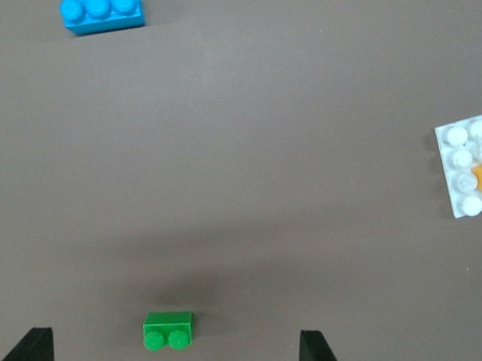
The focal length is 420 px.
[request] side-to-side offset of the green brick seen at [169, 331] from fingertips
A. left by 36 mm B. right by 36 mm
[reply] A. left by 36 mm
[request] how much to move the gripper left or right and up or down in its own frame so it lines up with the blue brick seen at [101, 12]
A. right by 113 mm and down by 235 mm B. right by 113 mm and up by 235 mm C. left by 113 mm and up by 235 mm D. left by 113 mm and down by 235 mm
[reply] C. left by 113 mm and up by 235 mm
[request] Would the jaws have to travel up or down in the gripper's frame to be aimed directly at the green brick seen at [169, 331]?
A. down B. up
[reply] A. down
